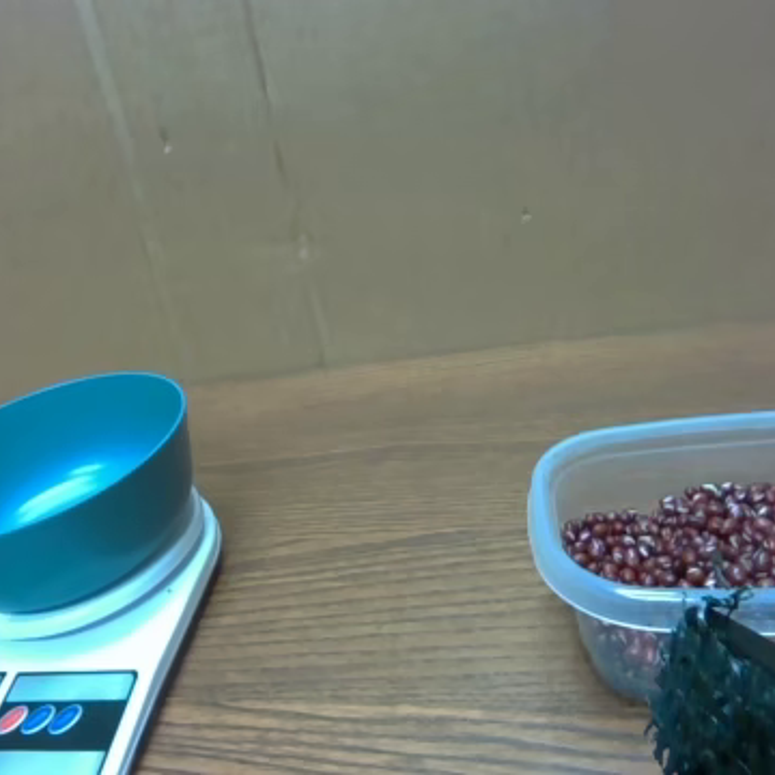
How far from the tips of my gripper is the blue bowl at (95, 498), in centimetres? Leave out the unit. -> 25.3
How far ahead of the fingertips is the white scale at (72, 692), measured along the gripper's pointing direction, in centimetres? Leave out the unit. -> 16.3
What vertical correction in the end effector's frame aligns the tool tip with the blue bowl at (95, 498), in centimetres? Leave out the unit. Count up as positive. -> -11.0
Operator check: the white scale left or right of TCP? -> left
